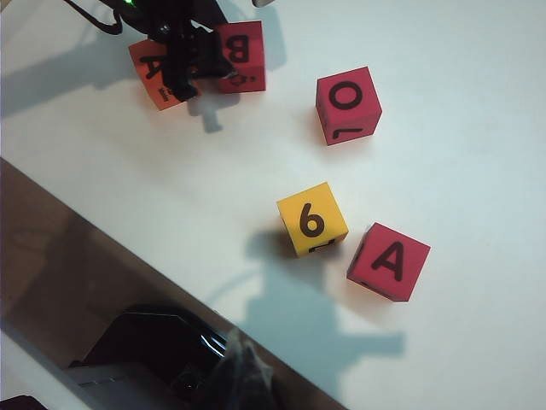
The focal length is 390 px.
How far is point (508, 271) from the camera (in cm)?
37.1
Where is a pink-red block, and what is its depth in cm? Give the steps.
Location: (387, 264)
Edges: (359, 249), (417, 276)
Size in pixels = √((417 - 359)² + (276 - 249)²) = 64 px
Physical size ≈ 5.2 cm
Depth = focal length · physical size / size in pixels = 390 · 5.2 / 64 = 31.7 cm
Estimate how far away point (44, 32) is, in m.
0.477
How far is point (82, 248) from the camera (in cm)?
119.0
